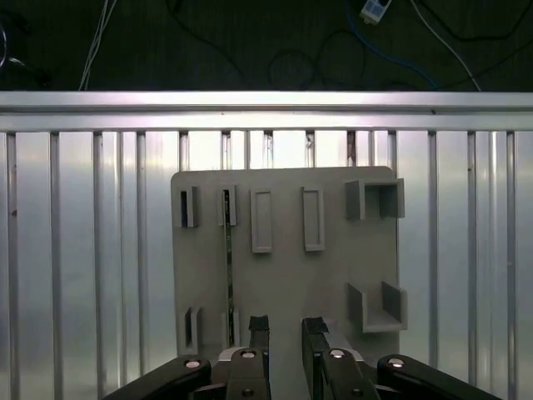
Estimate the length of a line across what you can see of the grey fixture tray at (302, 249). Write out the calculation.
Real size ≈ 20.5 cm
Edge pixels: (176, 286), (396, 280)
Apparent size = √((396 - 176)² + (286 - 280)²) = 220 px
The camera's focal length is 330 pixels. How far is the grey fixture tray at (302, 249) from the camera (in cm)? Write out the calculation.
Depth = focal length · real size / apparent size = 330 · 20.5 / 220 = 30.8 cm
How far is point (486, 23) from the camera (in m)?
1.188
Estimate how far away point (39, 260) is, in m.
0.303
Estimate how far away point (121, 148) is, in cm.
30.7
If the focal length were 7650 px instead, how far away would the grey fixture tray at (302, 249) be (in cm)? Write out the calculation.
Depth = focal length · real size / apparent size = 7650 · 20.5 / 220 = 712.8 cm
